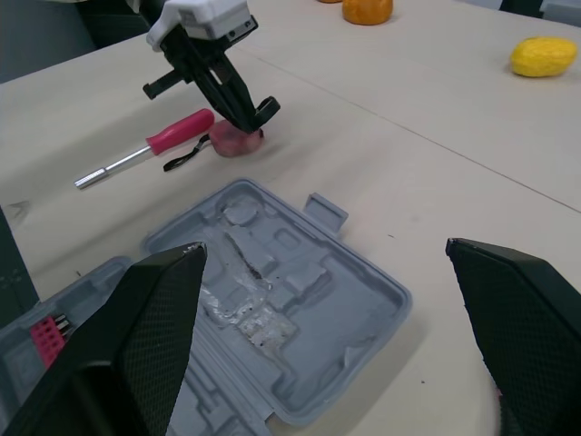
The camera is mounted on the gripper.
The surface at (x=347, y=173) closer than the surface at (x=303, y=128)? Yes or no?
yes
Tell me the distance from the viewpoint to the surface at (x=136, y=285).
7.0 centimeters
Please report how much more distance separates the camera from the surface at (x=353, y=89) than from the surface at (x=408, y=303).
23.6 centimeters
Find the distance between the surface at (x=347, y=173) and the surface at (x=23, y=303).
30.9 centimeters
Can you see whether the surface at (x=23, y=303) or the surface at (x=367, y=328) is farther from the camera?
the surface at (x=23, y=303)
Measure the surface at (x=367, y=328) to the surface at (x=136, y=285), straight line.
20.4 centimeters
